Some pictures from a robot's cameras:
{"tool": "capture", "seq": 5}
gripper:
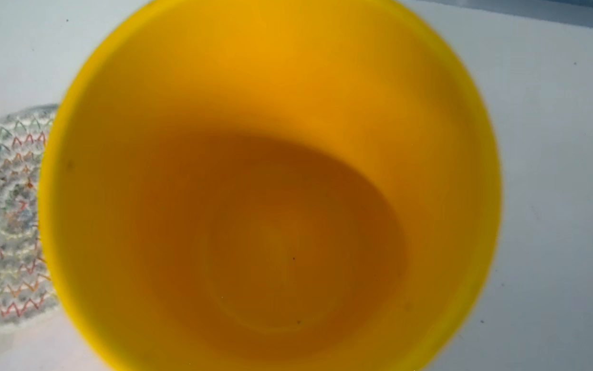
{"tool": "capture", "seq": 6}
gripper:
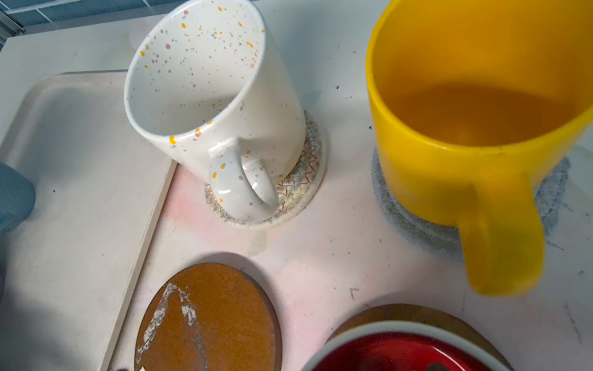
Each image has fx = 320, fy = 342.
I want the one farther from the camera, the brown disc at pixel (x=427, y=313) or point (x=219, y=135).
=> brown disc at pixel (x=427, y=313)
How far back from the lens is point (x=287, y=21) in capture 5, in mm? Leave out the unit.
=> 73
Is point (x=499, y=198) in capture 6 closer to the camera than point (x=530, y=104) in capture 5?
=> yes
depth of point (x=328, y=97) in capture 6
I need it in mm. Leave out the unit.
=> 262
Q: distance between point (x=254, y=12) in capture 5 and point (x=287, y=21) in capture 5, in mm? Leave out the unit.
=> 8
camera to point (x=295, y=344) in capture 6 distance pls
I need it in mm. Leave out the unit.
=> 203
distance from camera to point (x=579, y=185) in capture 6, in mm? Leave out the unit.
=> 191
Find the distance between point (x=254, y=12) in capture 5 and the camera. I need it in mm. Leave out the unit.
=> 71
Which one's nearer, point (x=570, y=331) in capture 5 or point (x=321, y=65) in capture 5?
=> point (x=321, y=65) in capture 5
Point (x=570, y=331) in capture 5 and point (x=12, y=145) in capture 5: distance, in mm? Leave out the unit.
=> 290
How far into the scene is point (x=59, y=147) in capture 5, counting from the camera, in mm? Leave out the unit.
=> 58
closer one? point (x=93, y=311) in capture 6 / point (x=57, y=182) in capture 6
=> point (x=93, y=311) in capture 6
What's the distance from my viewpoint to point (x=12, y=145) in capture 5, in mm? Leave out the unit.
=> 165
